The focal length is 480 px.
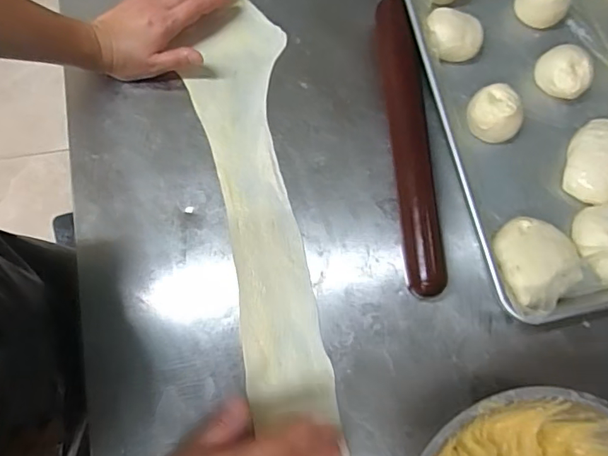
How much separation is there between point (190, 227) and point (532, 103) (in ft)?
1.327

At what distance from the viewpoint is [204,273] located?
0.479m

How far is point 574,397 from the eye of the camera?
38.9cm

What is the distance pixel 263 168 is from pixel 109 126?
0.173 meters

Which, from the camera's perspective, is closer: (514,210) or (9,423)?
(9,423)

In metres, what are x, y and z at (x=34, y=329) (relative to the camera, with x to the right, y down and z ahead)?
(-0.243, 0.092, 0.432)

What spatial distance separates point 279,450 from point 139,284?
0.208m

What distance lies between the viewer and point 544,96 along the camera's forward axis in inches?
21.41

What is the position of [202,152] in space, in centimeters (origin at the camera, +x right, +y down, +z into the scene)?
(-10.9, -8.0, 51.3)

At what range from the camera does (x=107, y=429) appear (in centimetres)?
44.7

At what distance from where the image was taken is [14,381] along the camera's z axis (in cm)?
36.3

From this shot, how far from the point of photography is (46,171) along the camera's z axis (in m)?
1.403

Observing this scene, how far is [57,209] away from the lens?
139.5 centimetres

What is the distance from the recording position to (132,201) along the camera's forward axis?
0.494m

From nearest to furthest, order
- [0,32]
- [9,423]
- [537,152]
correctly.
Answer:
[9,423]
[0,32]
[537,152]

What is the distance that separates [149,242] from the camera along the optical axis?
1.581 ft

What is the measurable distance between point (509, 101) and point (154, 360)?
1.436 feet

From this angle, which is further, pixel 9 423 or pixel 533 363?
pixel 533 363

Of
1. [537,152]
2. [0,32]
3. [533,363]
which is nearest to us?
[0,32]

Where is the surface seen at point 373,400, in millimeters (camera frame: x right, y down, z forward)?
(67, 166, 459)

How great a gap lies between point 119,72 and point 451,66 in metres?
0.362

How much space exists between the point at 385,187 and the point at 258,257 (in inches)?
5.98

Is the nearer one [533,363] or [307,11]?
[533,363]
